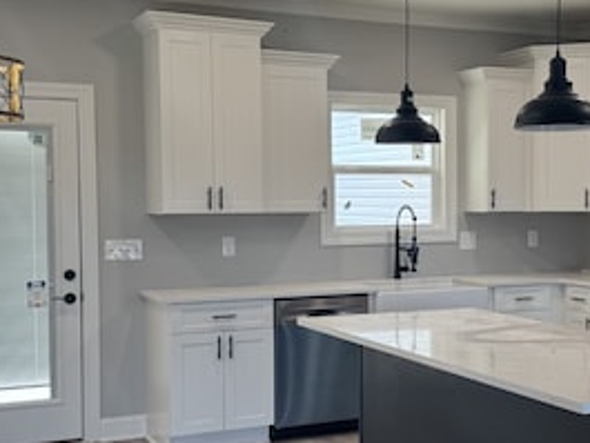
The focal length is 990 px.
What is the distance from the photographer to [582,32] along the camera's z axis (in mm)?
7354

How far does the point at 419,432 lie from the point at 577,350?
87 cm

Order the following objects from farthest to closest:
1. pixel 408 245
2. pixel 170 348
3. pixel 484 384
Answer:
pixel 408 245 → pixel 170 348 → pixel 484 384

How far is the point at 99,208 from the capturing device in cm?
620

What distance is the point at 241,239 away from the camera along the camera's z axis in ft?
21.5

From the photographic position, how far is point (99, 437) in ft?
20.5

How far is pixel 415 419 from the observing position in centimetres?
419

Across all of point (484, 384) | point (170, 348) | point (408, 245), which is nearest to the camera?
point (484, 384)

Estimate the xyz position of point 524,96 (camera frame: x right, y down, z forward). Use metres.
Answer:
(1.64, -0.89, 6.94)

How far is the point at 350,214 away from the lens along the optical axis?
6870mm

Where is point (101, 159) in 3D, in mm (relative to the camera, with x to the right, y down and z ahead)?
(-1151, -375, 6217)

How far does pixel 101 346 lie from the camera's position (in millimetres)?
6252

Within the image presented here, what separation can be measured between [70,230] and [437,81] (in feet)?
8.98

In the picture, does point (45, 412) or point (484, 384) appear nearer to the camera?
point (484, 384)

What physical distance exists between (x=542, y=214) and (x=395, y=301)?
1835 millimetres

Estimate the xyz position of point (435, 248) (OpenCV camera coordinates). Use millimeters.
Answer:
(1010, 192, 7047)

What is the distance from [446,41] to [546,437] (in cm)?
432

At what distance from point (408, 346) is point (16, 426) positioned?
3.18 metres

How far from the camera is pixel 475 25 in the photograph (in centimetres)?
714

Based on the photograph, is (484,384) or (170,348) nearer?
(484,384)

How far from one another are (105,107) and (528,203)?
295cm

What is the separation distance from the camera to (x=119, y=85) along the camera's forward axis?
20.5 ft
